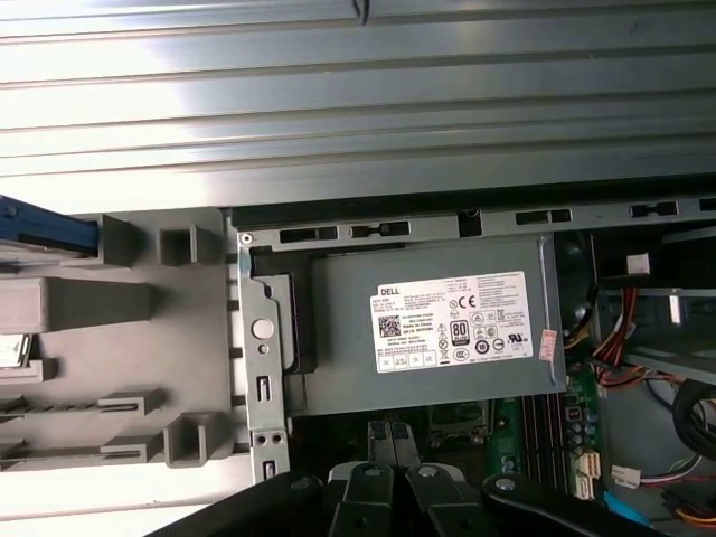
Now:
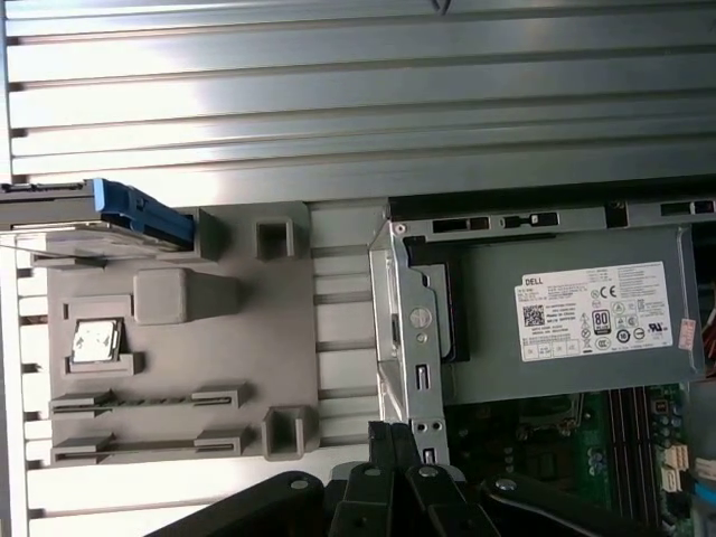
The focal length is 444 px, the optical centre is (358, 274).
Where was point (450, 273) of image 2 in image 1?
[295, 284]
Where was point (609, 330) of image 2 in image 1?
[467, 341]
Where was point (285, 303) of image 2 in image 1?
[199, 309]
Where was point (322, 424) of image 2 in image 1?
[235, 430]
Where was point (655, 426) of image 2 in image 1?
[568, 434]
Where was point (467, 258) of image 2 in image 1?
[320, 268]
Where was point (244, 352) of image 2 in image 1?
[157, 358]
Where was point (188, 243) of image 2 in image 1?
[91, 249]
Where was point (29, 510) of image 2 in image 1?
out of view
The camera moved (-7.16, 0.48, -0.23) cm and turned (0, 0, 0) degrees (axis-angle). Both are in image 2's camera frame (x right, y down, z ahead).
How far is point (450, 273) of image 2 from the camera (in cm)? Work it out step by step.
Same point in image 1: (295, 284)
Lens distortion: small
Corrected for the turn = (295, 284) rotated by (0, 0, 0) degrees = (295, 284)
Disparity in x = 295 - 450 = -155 px
Pixels from centre = 295 - 358 = -63 px
Depth = (focal length * move right - pixels from centre * move ahead) / disparity = (444 * (-7.16) - (-63) * (-0.23)) / (-155) = (-3179.04 - 14.49) / (-155) = -3193.53 / (-155) = 20.6 cm
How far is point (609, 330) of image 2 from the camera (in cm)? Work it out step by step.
Same point in image 1: (467, 341)
Lens distortion: small
Corrected for the turn = (467, 341) rotated by (0, 0, 0) degrees = (467, 341)
Disparity in x = 467 - 609 = -142 px
Pixels from centre = 467 - 358 = 109 px
Depth = (focal length * move right - pixels from centre * move ahead) / disparity = (444 * (-7.16) - 109 * (-0.23)) / (-142) = (-3179.04 - (-25.07)) / (-142) = -3153.97 / (-142) = 22.2 cm
